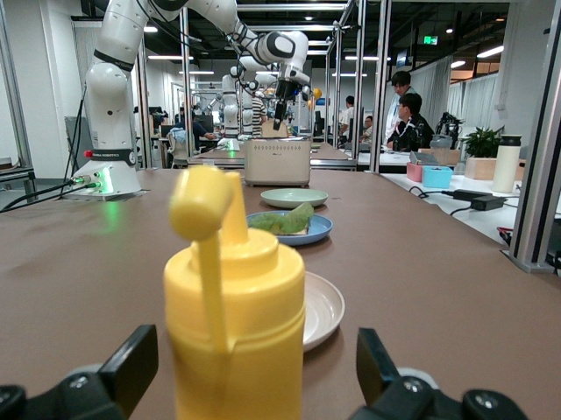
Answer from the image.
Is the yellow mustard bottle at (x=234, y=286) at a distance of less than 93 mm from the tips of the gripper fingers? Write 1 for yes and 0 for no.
1

